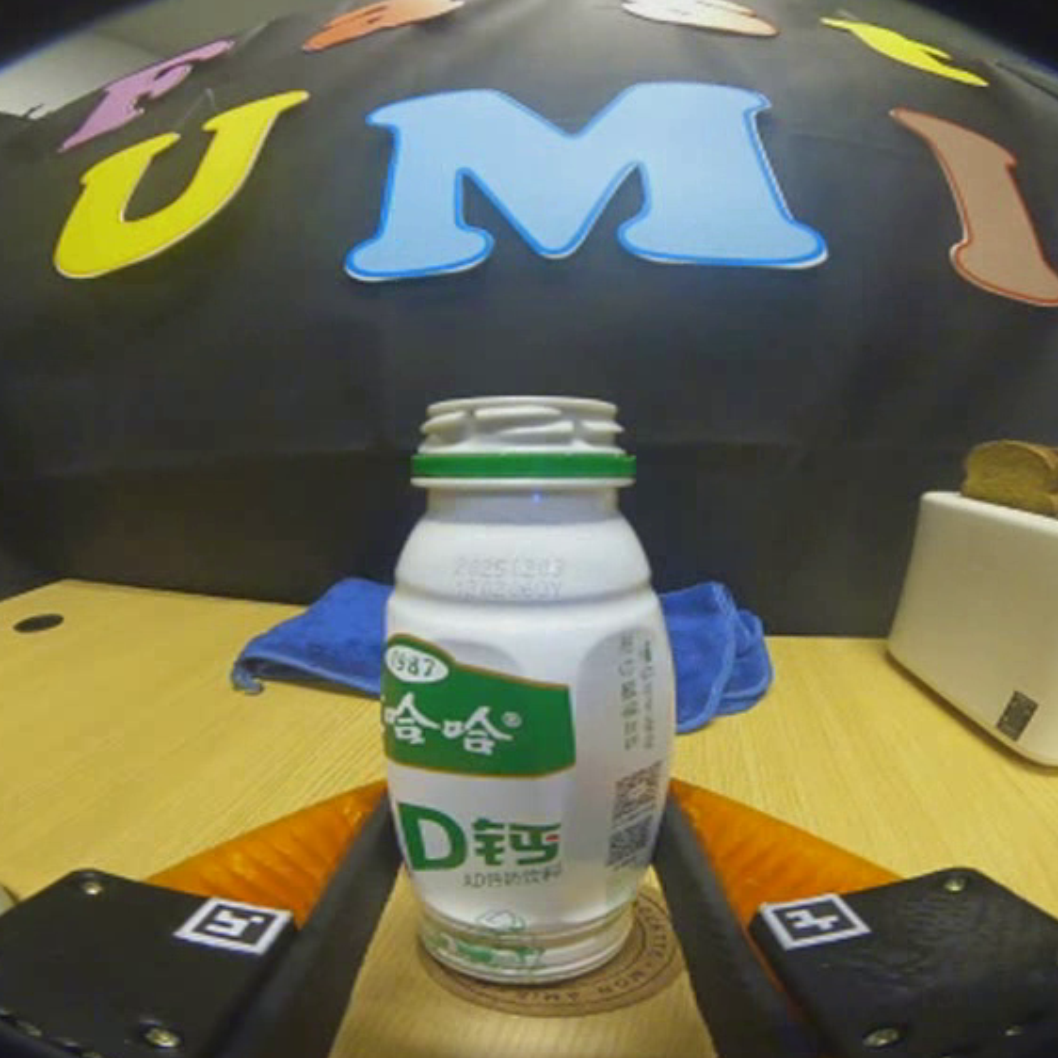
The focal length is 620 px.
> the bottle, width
About 0.056 m, judging by the image.
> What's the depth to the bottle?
Its depth is about 0.101 m.
